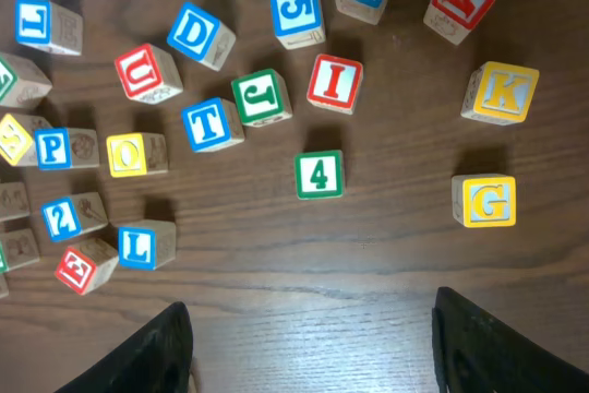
[request] I need to point straight at the cube @ <202, 38>. How much left/right, how much up/down?
[reply] 6.8 centimetres left; 6.8 centimetres up.
[request] gripper pushed 10 centimetres where it points... still short of the cube @ <202, 38>? Answer yes or no.
[reply] Yes.
[request] Tell me the sideways distance I'd have to cover to line up with the wooden block @ <91, 257>.
[reply] 16.6 centimetres left.
[request] Along the gripper's pointing direction, would the wooden block @ <91, 257> lie beyond a 35 centimetres advance? Answer yes or no.
[reply] No.
